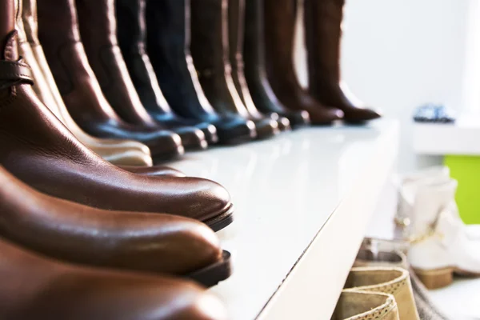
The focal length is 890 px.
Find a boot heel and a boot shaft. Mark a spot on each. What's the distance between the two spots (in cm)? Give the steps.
Boot heel: pixel (435, 278), depth ≈ 176.2 cm
Boot shaft: pixel (431, 205), depth ≈ 180.9 cm
Gap across the image ≈ 14.2 cm
Depth gap = 180.9 - 176.2 = 4.7 cm
Straight-line distance = sqrt(gap across the image^2 + depth gap^2) = sqrt(14.2^2 + 4.7^2) = 15.0 cm
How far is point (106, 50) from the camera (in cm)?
148.8
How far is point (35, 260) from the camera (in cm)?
89.6
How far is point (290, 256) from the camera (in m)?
1.050
